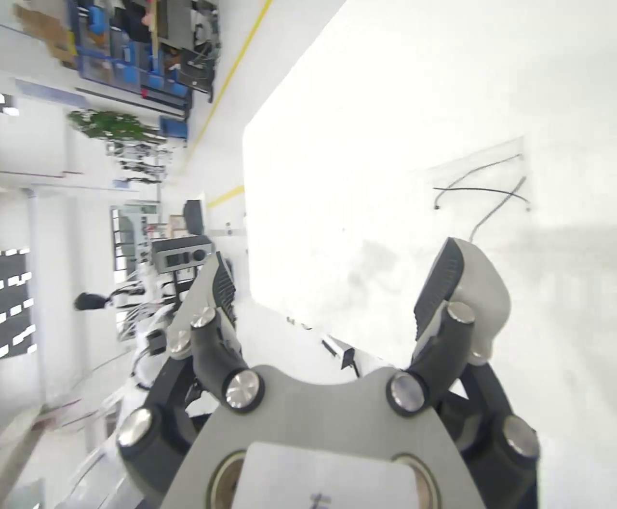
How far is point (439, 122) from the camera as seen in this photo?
25.7 centimetres

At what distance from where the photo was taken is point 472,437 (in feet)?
0.198

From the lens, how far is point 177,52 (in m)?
3.006

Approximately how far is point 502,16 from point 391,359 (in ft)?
1.374

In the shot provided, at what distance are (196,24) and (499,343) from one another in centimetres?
468.9

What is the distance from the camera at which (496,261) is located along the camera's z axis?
0.221 metres

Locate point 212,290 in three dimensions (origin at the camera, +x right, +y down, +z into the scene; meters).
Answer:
(-0.050, 0.023, 0.093)

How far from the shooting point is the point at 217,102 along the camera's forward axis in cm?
312.7

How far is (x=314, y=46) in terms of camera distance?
17.10 inches

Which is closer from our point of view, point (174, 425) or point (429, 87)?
point (174, 425)

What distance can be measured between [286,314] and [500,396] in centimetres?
53.9

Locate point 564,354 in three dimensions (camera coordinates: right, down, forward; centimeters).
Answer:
(20.7, 10.2, 18.7)

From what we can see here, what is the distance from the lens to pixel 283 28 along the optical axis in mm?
1746

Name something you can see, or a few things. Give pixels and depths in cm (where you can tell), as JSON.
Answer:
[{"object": "clear plastic wrapper", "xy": [462, 169]}, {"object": "white table", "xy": [385, 120], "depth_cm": 31.3}]

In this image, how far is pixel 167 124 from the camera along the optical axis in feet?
13.281

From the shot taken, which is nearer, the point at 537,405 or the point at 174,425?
the point at 174,425

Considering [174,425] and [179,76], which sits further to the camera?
[179,76]

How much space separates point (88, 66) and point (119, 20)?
781mm
